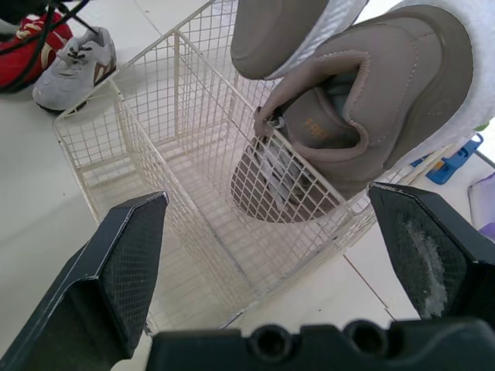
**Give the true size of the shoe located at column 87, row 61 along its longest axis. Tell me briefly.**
Estimated 14.9 cm.

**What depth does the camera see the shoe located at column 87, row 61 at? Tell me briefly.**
The depth is 44.3 cm.

